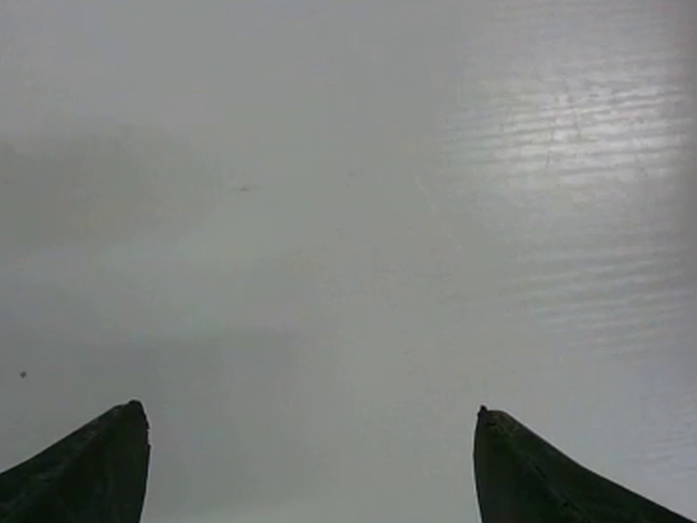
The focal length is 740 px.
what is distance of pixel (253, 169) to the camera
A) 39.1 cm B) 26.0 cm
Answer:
B
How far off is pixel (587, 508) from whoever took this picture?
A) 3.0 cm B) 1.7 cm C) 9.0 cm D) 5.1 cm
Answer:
C
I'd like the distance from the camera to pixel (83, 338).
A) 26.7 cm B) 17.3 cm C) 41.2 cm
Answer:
A
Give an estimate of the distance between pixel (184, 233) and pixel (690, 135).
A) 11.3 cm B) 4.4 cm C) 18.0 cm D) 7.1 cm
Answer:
C
